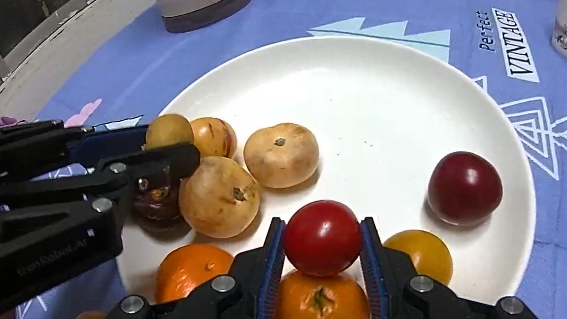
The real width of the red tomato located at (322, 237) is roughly 0.029 metres.
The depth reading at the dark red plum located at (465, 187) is 0.137 metres.
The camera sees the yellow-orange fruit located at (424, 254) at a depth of 0.118 metres.
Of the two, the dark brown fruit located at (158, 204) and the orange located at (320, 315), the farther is the dark brown fruit.
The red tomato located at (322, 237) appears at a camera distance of 0.103 metres.
